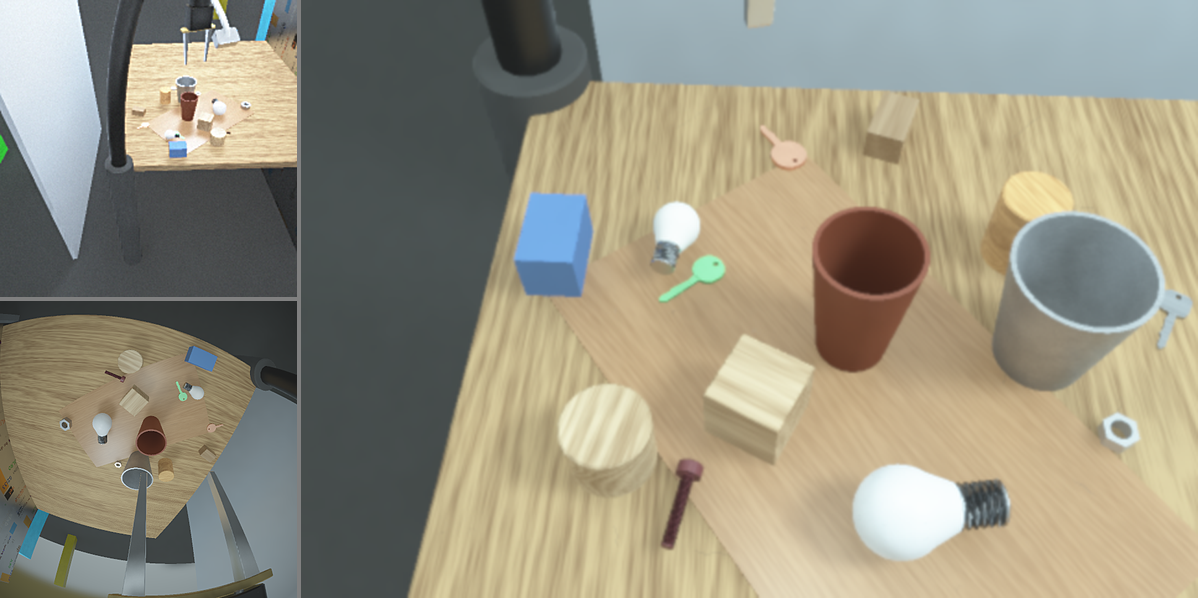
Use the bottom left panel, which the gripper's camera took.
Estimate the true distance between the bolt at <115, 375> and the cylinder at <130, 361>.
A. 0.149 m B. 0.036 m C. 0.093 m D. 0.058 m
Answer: D.
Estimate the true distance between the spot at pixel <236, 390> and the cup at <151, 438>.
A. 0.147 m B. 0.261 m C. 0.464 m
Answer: B.
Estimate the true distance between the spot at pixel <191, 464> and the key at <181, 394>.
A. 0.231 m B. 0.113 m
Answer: A.
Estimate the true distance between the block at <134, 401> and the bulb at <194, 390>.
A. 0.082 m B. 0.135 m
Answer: B.
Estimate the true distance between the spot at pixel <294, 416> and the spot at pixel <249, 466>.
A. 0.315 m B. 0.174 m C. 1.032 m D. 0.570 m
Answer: A.
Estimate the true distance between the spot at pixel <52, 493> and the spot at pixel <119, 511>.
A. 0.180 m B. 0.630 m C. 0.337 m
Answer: C.
